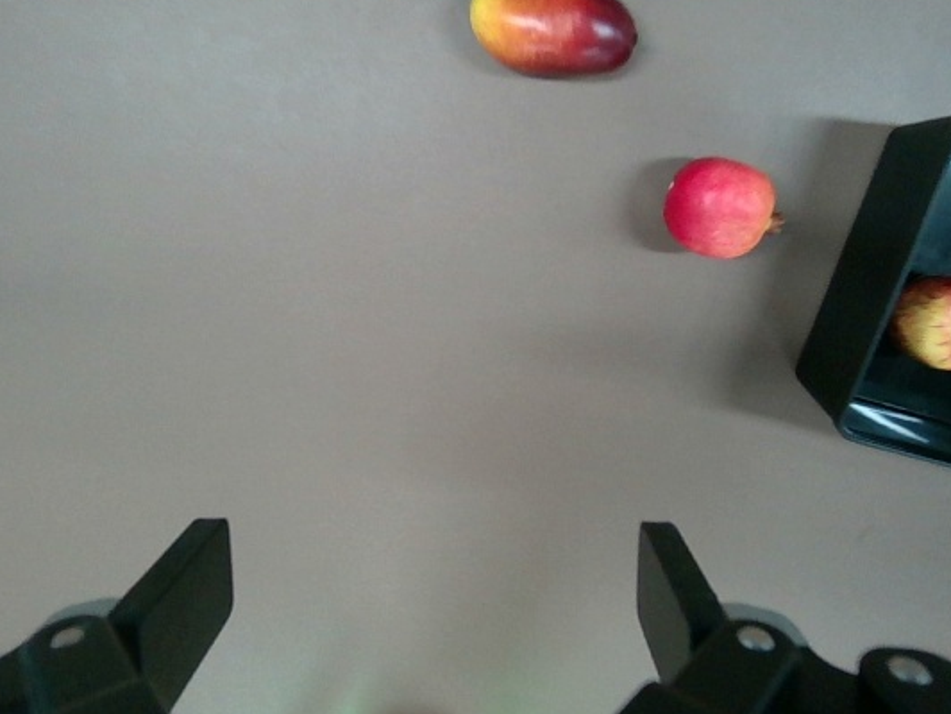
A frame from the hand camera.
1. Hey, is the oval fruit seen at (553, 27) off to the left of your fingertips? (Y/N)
N
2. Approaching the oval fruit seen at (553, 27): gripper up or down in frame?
up
